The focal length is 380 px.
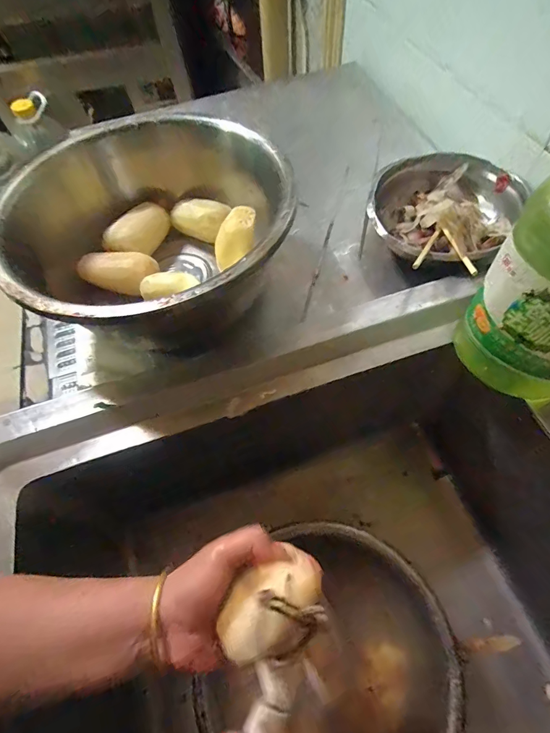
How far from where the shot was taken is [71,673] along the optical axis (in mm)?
255

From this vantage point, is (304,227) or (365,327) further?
(304,227)

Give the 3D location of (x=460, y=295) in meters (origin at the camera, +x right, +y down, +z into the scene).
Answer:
(0.215, -0.082, 0.441)

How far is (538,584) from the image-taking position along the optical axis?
20.11 inches

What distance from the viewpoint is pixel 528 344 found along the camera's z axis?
31.9 centimetres

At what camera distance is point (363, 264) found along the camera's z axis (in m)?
0.515

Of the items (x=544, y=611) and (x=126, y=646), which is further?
(x=544, y=611)

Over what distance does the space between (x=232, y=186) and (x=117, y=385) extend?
36.9cm

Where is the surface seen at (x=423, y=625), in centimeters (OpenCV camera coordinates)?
(16.8, 29.3, 43.0)

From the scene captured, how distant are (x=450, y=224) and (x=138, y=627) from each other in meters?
0.517

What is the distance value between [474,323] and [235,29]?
1944 mm

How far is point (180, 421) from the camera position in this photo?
0.392 m

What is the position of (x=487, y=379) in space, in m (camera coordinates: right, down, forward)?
(0.221, 0.013, 0.395)

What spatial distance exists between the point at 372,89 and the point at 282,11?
549mm

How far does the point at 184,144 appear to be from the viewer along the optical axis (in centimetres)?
54.2

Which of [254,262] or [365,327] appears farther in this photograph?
[365,327]

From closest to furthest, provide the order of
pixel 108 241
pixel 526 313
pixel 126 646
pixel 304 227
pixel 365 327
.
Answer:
pixel 126 646, pixel 526 313, pixel 365 327, pixel 108 241, pixel 304 227

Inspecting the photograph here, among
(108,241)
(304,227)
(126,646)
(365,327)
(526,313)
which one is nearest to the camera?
(126,646)

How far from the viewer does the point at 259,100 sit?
765mm

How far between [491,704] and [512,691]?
3.0 cm

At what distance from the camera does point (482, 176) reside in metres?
0.518

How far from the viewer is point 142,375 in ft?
1.333

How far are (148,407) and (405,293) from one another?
0.318 metres
